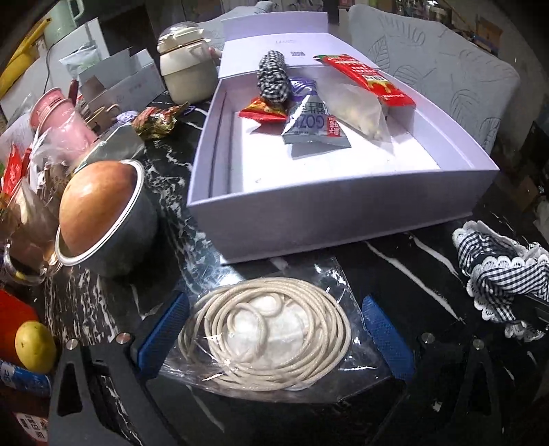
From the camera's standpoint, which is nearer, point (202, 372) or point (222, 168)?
point (202, 372)

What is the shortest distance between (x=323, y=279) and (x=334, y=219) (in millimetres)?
38

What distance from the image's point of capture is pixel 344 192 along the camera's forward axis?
9.4cm

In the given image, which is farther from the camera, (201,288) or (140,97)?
(140,97)

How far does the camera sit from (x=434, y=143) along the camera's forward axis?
157 mm

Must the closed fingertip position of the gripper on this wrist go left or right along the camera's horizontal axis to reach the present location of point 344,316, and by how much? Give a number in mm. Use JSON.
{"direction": "right", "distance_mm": 40}

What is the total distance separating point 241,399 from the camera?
0.294ft

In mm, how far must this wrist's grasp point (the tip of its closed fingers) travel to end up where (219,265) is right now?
39

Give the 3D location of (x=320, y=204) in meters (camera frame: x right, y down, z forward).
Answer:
(0.023, -0.013, 0.099)

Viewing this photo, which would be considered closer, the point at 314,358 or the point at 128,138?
the point at 314,358

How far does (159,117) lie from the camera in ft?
0.758

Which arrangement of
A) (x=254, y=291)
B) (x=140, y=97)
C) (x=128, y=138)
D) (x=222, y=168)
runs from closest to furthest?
1. (x=254, y=291)
2. (x=222, y=168)
3. (x=128, y=138)
4. (x=140, y=97)

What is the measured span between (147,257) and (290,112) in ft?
0.596

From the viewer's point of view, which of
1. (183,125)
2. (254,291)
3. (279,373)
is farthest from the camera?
(183,125)

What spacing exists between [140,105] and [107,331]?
500 mm

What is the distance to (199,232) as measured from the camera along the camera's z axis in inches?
6.07

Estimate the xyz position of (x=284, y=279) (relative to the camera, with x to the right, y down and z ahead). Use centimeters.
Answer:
(0.6, 2.7, 11.9)

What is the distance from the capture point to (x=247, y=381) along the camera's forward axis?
0.291ft

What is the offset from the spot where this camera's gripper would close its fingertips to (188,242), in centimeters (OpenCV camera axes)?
(-6.4, -2.7, 2.0)

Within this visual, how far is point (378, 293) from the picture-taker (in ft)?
0.374

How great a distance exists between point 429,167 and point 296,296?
0.183 meters

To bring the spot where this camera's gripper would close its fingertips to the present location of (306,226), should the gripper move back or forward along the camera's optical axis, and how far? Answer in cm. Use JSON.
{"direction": "back", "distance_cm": 1.9}

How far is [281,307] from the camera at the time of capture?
11.0cm

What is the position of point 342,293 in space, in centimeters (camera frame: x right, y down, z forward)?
(4.1, 3.7, 11.8)

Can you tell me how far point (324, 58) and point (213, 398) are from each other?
1.141 feet

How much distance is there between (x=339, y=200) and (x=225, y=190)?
0.301 feet

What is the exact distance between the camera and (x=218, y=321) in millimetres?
106
